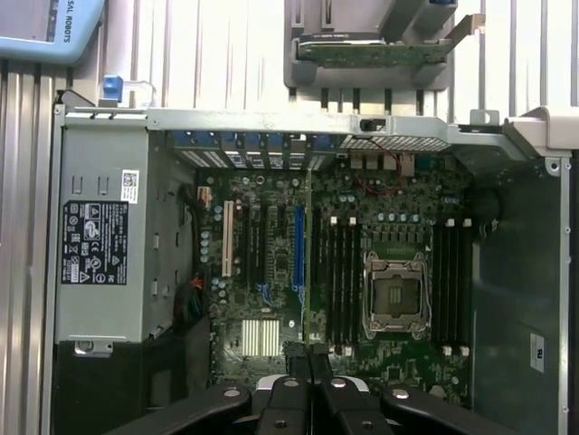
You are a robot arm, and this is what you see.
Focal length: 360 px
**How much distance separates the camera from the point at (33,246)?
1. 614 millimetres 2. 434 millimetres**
2.

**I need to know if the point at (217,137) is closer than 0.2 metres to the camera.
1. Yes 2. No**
2.

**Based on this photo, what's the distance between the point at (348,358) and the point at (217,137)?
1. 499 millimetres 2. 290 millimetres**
2.

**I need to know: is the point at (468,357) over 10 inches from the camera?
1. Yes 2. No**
1.

